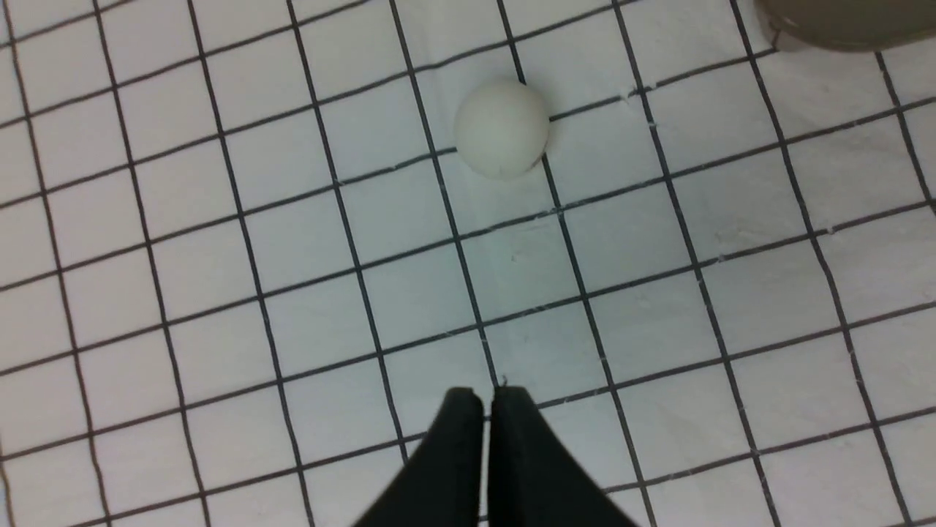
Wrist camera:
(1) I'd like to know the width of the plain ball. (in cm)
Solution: Somewhere near 4.0 centimeters.
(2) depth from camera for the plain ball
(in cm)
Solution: 26.5 centimeters, roughly.
